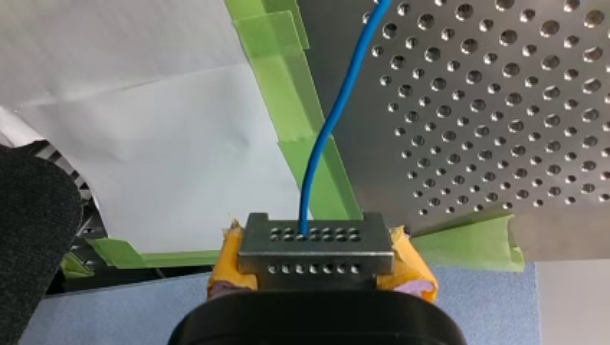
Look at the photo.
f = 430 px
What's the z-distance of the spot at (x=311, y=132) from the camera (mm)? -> 317 mm.
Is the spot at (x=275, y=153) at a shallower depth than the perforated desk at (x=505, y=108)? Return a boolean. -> False
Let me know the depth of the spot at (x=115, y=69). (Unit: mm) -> 332 mm.
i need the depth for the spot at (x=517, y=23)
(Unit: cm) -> 23 cm.
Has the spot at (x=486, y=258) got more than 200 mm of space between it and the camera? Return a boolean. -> True
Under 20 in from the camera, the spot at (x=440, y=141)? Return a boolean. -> True
